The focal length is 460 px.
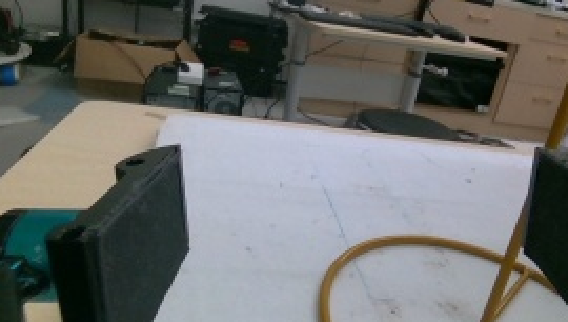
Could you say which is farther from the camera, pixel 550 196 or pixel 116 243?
pixel 550 196

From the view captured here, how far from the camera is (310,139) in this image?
18.40 inches

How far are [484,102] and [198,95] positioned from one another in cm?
213.4

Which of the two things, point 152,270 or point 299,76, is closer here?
point 152,270

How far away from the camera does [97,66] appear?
2.42 m

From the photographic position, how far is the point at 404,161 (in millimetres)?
453

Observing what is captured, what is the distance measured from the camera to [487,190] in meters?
0.41

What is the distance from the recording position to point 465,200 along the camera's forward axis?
1.263 feet

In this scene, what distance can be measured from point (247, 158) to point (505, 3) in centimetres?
277.7

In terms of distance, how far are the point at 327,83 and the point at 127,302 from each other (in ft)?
7.00

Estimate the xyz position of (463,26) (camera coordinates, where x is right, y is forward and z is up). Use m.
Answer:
(1.081, 2.660, 0.809)

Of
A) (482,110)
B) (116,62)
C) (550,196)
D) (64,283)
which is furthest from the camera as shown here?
(482,110)

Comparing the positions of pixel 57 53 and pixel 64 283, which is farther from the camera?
pixel 57 53

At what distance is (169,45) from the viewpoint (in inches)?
104.48

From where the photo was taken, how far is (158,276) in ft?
0.29

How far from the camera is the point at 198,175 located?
35.6cm

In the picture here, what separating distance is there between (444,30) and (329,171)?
1.60 m

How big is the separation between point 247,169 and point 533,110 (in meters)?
3.07

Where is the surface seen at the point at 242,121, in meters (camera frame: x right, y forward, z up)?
(-0.043, 0.492, 0.043)

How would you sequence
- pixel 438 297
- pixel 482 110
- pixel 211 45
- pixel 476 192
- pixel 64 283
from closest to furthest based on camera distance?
pixel 64 283
pixel 438 297
pixel 476 192
pixel 211 45
pixel 482 110

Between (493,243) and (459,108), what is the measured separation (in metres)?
2.87

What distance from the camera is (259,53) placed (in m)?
2.65

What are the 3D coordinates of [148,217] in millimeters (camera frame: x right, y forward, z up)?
(-24, 83, -10)
